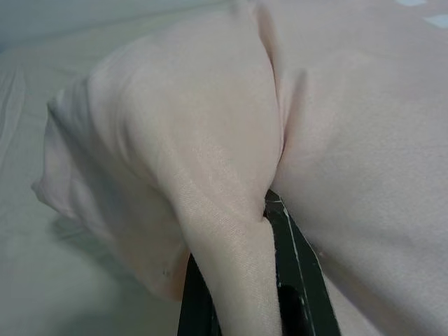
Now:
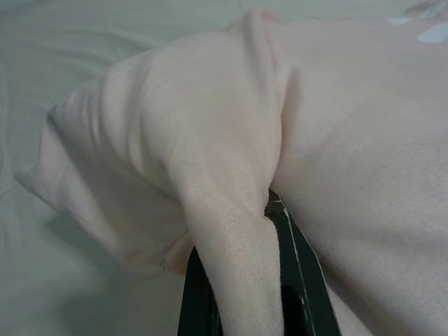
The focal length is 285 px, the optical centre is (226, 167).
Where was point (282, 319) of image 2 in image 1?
on the gripper
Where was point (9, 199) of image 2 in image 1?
[8, 254]
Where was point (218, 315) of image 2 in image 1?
on the gripper
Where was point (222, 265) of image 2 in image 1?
moved
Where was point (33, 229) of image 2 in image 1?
[25, 299]
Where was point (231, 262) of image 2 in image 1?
moved
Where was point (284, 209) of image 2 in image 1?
on the gripper
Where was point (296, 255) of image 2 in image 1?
on the gripper
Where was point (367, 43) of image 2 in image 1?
out of view
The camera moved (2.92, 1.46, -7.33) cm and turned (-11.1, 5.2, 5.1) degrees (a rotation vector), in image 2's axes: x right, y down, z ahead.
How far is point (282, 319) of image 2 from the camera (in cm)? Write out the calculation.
In image 1: it moves with the camera, so can't triangulate
Depth by eye ≈ 5.9 cm
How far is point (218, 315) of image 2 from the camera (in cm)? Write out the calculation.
In image 1: it moves with the camera, so can't triangulate
Depth by eye ≈ 6.0 cm
